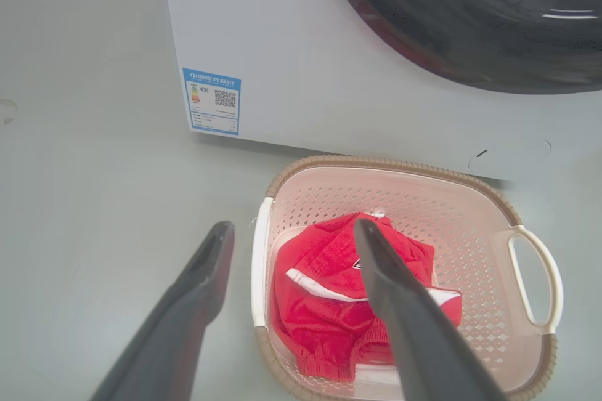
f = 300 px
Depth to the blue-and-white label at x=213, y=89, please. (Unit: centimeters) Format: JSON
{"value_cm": 37.0}
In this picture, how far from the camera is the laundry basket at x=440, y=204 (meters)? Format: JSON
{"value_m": 0.403}
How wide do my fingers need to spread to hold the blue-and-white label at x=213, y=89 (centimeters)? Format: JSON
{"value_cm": 6.8}
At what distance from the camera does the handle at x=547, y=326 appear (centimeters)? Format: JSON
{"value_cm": 29.4}
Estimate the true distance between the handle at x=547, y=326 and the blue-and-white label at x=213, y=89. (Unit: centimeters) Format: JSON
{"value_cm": 44.8}
